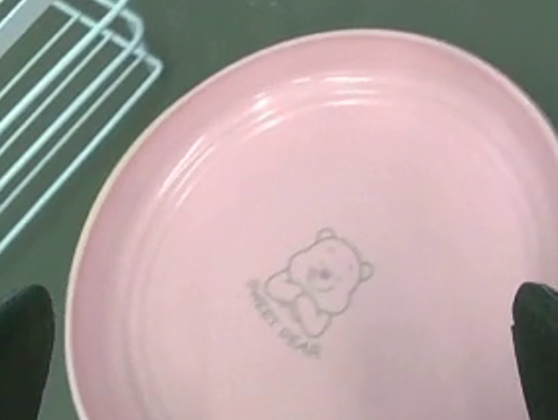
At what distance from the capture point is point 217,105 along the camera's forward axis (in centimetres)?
34.0

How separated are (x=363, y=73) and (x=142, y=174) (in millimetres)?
105

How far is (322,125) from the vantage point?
0.335 m

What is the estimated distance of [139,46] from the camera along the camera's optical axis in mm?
413

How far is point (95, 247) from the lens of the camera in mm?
328

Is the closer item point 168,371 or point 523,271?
point 523,271

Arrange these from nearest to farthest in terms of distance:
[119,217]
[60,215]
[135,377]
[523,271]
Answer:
[523,271]
[135,377]
[119,217]
[60,215]

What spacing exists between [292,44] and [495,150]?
9.7 centimetres

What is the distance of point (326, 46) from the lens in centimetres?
32.4

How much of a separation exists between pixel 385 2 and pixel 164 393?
0.711ft

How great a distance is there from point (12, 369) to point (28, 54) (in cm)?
36.0

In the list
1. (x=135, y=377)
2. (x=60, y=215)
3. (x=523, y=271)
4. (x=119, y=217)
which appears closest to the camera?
(x=523, y=271)

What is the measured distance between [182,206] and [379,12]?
141 mm

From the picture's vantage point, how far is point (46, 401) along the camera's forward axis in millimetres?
349

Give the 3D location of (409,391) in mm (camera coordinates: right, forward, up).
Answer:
(48, 284, -67)

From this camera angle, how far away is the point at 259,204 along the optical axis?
0.335 meters

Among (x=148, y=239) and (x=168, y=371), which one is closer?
(x=168, y=371)

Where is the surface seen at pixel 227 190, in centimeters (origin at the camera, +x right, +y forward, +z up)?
(-2.2, 34.1, 0.9)

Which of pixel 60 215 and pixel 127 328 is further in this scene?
pixel 60 215

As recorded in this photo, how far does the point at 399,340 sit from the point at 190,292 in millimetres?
91

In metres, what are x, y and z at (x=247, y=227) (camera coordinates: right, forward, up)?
(-0.013, 0.333, -0.008)

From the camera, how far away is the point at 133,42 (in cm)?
40.6

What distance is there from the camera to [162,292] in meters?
0.328
